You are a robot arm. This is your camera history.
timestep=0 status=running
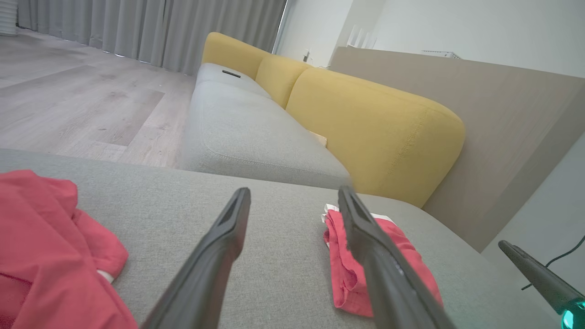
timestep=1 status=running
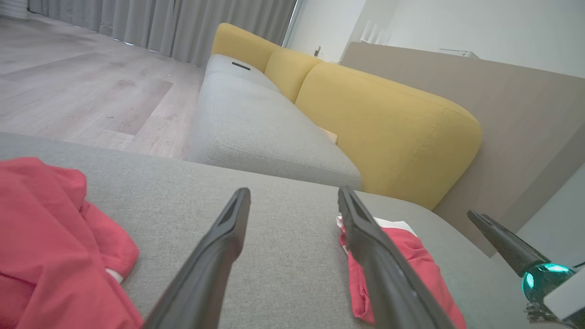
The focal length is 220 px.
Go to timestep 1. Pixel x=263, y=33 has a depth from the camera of 3.25m.
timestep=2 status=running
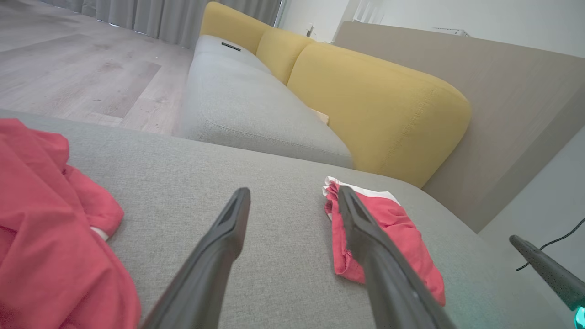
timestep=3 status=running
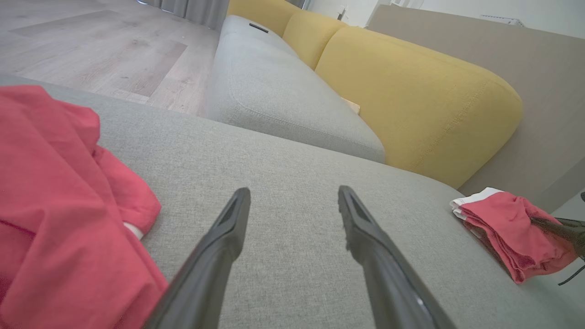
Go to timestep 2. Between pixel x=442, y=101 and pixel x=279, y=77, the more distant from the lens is pixel x=279, y=77.
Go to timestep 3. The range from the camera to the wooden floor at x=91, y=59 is 1.07m.
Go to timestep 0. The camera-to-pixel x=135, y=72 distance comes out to 2.31m.
